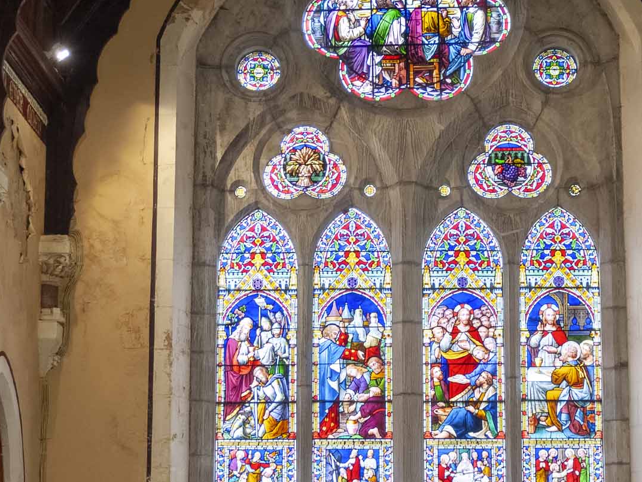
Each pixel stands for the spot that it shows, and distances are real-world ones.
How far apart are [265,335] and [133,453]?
164 cm

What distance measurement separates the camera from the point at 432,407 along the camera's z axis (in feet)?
35.3

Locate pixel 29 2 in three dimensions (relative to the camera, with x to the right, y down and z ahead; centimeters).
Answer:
(-210, -172, 967)

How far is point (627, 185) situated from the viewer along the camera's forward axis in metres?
10.7

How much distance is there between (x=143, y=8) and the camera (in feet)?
34.7

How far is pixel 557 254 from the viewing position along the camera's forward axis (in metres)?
11.0

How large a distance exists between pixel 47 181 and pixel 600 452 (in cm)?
476

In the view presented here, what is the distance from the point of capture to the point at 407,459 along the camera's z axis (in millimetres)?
10584

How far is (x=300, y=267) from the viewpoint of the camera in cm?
1100

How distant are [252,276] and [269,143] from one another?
116 cm

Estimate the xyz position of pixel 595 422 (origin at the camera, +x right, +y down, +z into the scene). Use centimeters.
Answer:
(216, 143, 1062)

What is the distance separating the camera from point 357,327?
35.8ft

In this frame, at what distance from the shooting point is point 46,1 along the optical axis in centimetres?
1014

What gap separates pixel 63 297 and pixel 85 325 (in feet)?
0.89

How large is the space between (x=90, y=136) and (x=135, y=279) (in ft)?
3.90

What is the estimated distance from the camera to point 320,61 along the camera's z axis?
37.4 feet

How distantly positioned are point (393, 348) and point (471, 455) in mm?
1048

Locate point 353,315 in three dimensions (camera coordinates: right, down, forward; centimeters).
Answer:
(27, 61, 1094)
